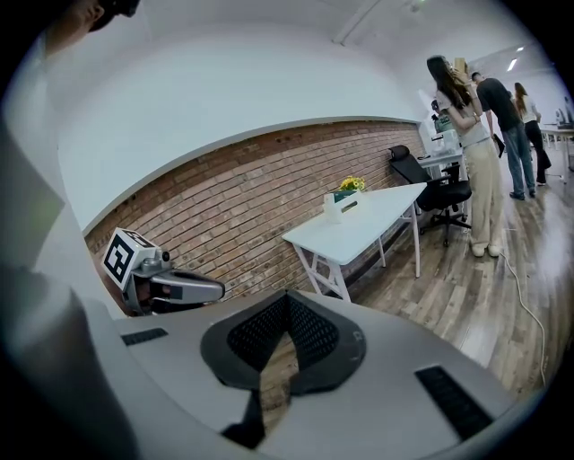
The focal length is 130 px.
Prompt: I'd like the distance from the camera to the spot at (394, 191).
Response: Somewhere near 70.7 cm.

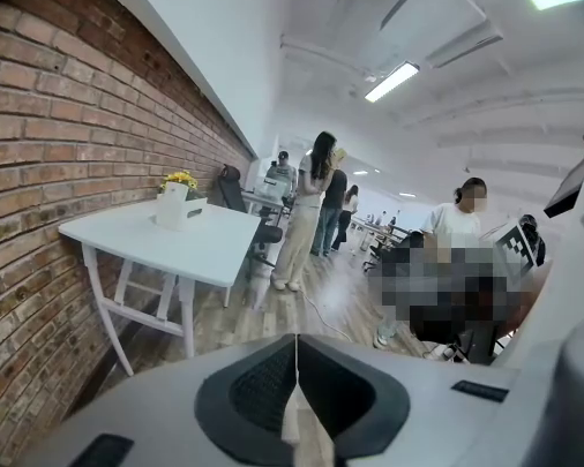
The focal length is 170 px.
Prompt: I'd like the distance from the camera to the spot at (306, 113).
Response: Somewhere near 324.7 cm.

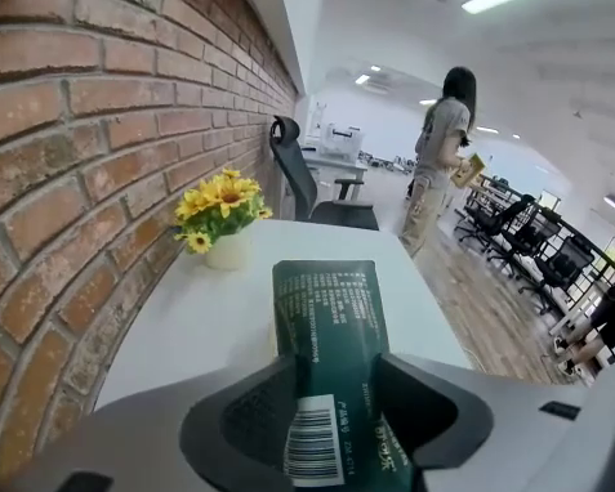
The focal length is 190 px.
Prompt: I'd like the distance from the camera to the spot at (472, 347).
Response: Somewhere near 99.2 cm.

